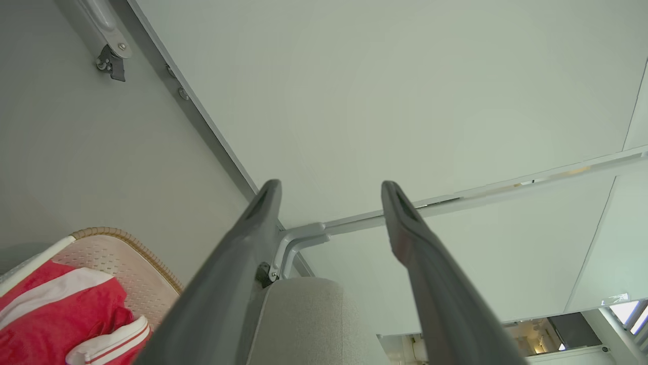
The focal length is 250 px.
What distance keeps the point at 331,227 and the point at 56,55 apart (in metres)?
0.86

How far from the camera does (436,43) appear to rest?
56.5 centimetres

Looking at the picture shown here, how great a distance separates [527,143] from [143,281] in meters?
0.97

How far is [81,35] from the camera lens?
0.48m

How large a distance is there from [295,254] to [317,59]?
0.77 m

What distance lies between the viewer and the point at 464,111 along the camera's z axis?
657 millimetres

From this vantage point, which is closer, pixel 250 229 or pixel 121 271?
pixel 250 229

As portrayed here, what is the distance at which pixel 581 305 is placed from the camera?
1.16 metres

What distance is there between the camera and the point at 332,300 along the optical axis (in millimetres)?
637

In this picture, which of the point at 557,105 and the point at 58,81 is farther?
the point at 557,105

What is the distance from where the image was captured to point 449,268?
6.6 centimetres

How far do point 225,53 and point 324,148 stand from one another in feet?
1.17

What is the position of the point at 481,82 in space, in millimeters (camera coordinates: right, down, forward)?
(390, -232, 609)

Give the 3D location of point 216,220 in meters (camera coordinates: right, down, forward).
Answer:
(-0.321, 0.135, 0.736)

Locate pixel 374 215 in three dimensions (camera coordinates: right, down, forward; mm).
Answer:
(180, 144, 900)

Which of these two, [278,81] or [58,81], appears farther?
[278,81]

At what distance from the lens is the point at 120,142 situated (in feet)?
1.70

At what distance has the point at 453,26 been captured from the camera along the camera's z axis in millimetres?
541

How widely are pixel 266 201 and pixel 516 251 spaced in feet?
3.94

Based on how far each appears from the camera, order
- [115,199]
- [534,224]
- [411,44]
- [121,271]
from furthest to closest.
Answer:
[534,224] > [411,44] > [115,199] > [121,271]

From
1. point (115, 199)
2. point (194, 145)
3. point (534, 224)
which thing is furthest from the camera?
point (534, 224)

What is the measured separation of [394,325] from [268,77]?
1433 millimetres

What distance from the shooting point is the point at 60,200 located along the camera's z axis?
0.40 meters
